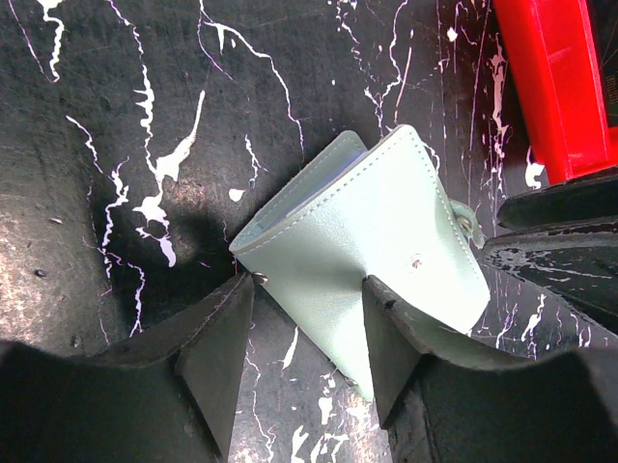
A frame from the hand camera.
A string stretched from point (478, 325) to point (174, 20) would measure 21.8 cm.
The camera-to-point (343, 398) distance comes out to 18.4 cm.
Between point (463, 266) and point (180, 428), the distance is 13.8 cm.
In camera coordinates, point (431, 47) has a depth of 18.1 cm.
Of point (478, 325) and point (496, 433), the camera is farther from point (478, 325).
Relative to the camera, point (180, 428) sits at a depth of 7.0 cm.
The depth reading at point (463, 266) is 17.0 cm.
